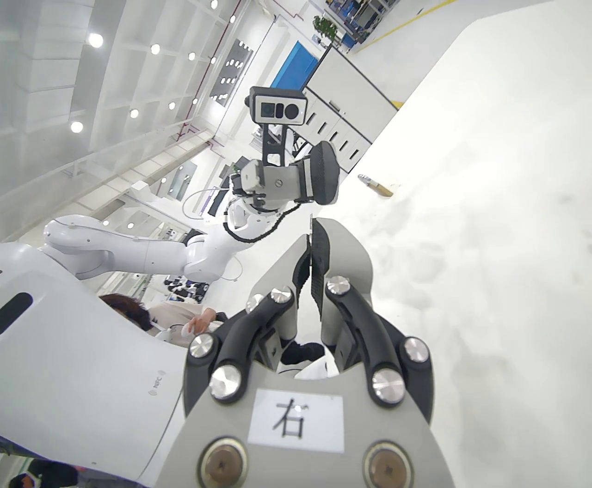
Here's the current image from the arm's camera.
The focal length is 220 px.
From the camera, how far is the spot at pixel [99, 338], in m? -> About 0.346 m.
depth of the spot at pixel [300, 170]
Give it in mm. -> About 329 mm.
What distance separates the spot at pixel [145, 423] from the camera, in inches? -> About 12.1 in.
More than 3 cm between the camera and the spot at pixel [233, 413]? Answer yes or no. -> Yes.
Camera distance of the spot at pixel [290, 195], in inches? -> About 13.5 in.
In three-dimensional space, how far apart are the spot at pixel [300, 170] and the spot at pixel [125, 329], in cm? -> About 43.2 cm.
